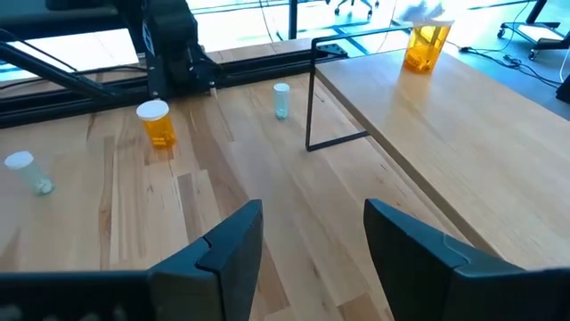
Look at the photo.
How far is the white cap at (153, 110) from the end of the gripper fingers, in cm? Around 39.8 cm, I'd say.
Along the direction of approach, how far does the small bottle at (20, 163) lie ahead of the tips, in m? 0.235 m in the pointing direction.
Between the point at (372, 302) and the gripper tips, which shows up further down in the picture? In the picture, the point at (372, 302) appears further down.
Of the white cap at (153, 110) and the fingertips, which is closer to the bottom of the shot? The fingertips are nearer the bottom of the shot than the white cap at (153, 110).
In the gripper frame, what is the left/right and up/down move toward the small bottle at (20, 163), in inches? Move the gripper 13.7 in to the left and 2.8 in down.
